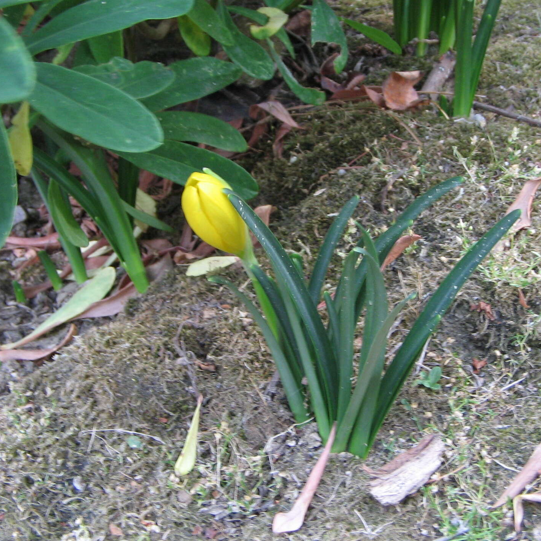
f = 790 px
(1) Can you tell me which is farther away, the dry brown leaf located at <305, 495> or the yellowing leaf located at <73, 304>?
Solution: the yellowing leaf
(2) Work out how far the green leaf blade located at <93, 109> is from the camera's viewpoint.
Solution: 36.5 cm
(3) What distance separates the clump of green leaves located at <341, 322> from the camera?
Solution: 37.4 cm
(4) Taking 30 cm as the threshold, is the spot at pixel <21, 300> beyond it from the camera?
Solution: yes
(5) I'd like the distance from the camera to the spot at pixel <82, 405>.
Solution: 44.8 cm
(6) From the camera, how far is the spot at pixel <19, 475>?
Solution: 42.9 cm
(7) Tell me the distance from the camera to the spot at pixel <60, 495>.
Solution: 42.4 cm
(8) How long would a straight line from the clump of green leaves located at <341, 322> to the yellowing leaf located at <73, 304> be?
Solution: 22.8 cm
